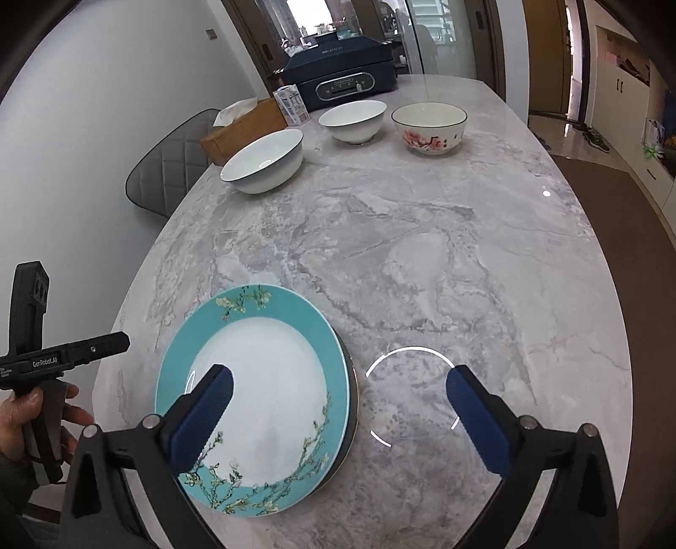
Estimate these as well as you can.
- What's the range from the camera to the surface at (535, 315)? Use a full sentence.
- The surface at (535, 315) lies at roughly 18.3 centimeters from the camera.
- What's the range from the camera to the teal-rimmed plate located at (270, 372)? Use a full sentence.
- The teal-rimmed plate located at (270, 372) lies at roughly 23.4 centimeters from the camera.
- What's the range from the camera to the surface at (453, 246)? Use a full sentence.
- The surface at (453, 246) lies at roughly 24.6 centimeters from the camera.
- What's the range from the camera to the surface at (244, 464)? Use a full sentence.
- The surface at (244, 464) lies at roughly 18.9 centimeters from the camera.
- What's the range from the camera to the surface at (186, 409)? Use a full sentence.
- The surface at (186, 409) lies at roughly 7.1 centimeters from the camera.
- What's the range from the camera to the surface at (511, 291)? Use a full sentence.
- The surface at (511, 291) lies at roughly 20.2 centimeters from the camera.
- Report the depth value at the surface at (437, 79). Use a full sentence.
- Along the camera's viewing axis, the surface at (437, 79) is 56.9 centimeters out.
